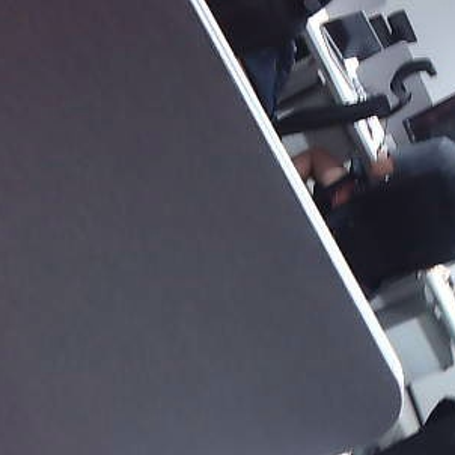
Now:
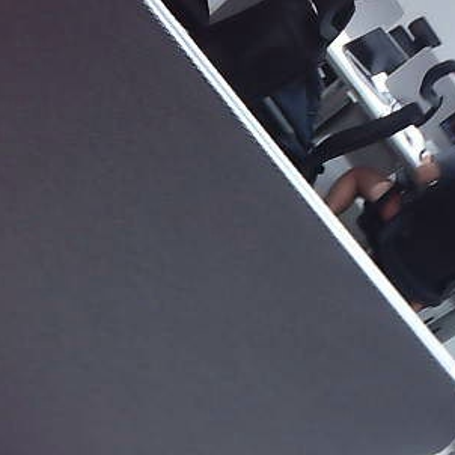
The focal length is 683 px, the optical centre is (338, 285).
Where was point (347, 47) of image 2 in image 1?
[325, 25]
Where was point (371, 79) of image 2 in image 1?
[343, 62]
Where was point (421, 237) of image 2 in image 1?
[363, 230]
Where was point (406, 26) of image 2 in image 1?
[385, 16]
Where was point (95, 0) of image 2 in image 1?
out of view
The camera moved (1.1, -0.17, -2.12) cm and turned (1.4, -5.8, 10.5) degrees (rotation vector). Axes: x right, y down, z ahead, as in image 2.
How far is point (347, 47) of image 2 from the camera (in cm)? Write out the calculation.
Match in image 1: (325, 25)
Lens distortion: small
Without the rotation = (325, 25) rotated by (-1.4, 5.8, -10.5) degrees = (348, 44)
Parallax in y = 44 - 47 = -3 px, too small to triangulate
Estimated depth ≈ 359.5 cm
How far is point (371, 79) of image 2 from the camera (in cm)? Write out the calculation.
Match in image 1: (343, 62)
Lens distortion: small
Without the rotation = (343, 62) rotated by (-1.4, 5.8, -10.5) degrees = (373, 76)
Parallax in y = 76 - 79 = -3 px, too small to triangulate
Estimated depth ≈ 362.5 cm
